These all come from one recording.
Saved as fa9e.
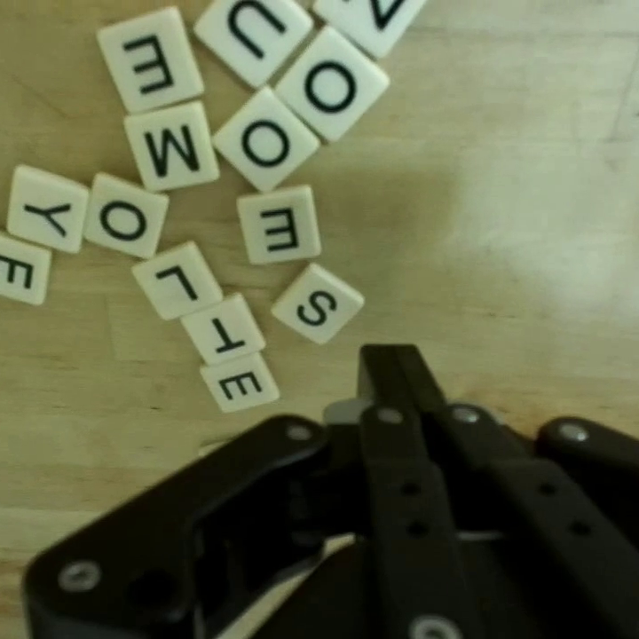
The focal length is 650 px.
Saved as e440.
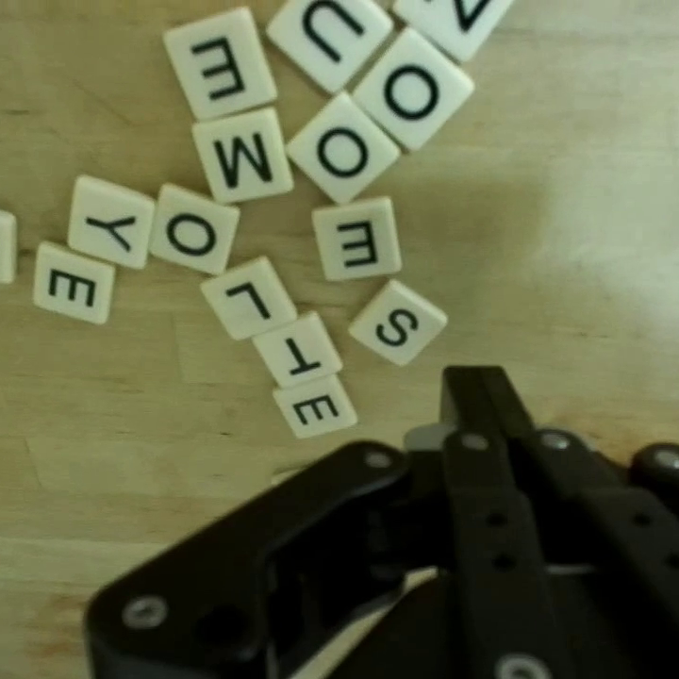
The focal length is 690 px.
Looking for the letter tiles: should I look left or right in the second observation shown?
left
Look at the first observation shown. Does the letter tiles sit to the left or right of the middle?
left
